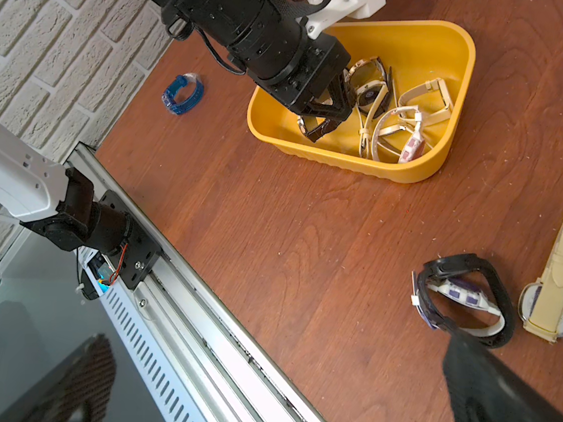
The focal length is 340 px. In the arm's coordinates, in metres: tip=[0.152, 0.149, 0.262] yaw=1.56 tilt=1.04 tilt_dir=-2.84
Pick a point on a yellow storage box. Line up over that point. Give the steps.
Yellow storage box: at (425, 51)
Going straight down, the gripper lands at: (418, 359)
Error right in the picture ~ 0.061 m
Error up in the picture ~ 0.290 m
Picture right, in the arm's axes = (cos(yaw), sin(yaw)) = (cos(1.56), sin(1.56)) = (0.011, 1.000)
Picture up, in the arm's axes = (-sin(yaw), cos(yaw)) = (-1.000, 0.011)
Move = error right * picture right + error up * picture up = 0.061 * (0.011, 1.000) + 0.290 * (-1.000, 0.011) = (-0.289, 0.064) m
New position = tip + move = (0.152, 0.149) + (-0.289, 0.064) = (-0.137, 0.213) m
Distance to move = sqrt((-0.289)**2 + 0.064**2) = 0.296 m
Already lined up (within 0.02 m)? 0.296 >= 0.02, so no
